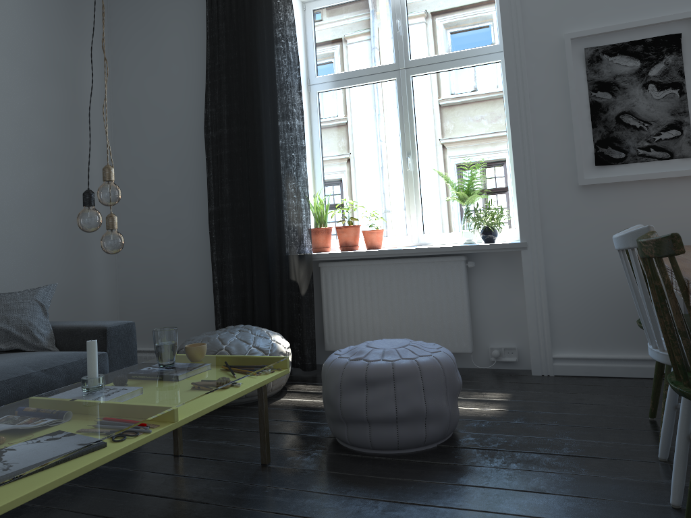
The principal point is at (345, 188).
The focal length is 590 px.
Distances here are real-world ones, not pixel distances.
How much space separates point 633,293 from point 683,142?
5.26 feet

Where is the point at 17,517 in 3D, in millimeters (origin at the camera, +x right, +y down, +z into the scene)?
(-1094, 1100, 1983)

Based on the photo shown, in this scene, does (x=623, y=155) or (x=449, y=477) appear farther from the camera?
(x=623, y=155)

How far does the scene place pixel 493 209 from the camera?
4.08 metres

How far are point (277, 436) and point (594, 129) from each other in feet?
7.78

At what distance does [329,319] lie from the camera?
158 inches

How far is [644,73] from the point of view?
3.32 meters

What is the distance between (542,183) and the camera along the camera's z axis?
3.50 metres

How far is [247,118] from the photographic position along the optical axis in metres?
4.14

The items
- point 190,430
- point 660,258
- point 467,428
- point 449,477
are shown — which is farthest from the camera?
point 190,430

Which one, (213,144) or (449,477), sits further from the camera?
(213,144)

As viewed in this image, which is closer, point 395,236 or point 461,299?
point 461,299

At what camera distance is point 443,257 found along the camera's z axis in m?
3.73

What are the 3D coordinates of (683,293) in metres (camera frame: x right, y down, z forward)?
(0.79, 0.25, 1.38)

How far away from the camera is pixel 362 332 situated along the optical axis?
3.91 meters

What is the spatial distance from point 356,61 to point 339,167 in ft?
2.71

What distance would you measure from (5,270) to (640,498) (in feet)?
12.2

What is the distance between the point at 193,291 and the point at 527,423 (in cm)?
266

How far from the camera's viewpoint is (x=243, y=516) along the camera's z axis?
190 centimetres

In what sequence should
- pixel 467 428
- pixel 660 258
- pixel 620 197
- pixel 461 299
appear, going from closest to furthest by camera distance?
pixel 660 258, pixel 467 428, pixel 620 197, pixel 461 299

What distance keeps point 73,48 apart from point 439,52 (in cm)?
276

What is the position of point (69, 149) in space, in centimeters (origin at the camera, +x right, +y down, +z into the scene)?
(-204, -29, 441)

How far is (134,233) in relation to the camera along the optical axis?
467cm
